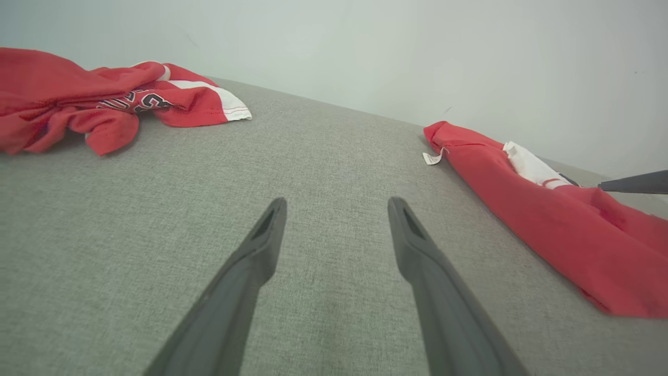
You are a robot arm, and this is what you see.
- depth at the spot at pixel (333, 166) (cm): 26.1
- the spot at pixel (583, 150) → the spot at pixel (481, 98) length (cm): 33.0
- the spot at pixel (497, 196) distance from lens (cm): 25.3
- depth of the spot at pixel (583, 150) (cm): 63.4
